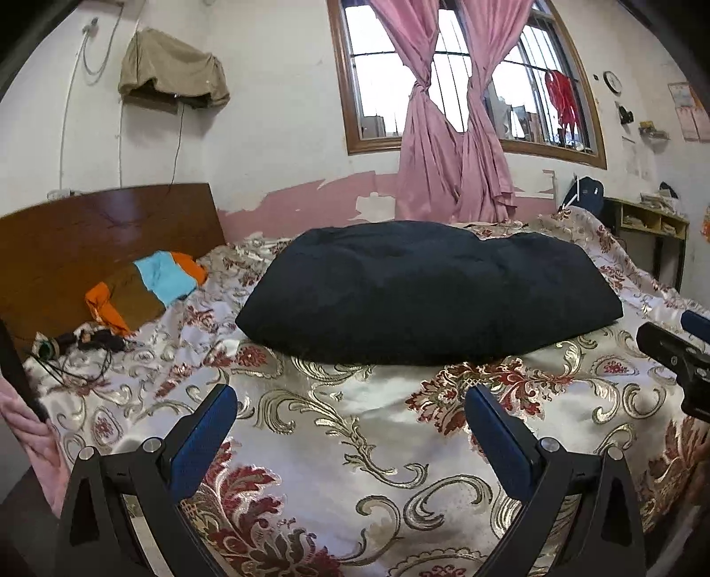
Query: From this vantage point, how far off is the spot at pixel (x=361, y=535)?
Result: 6.0 inches.
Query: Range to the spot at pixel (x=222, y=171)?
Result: 58.3 inches.
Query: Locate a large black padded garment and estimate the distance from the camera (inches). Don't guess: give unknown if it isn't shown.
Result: (x=426, y=289), 12.2 inches
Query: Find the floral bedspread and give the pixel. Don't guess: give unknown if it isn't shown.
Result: (x=337, y=448)
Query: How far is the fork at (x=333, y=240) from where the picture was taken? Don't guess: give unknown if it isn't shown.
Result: unknown
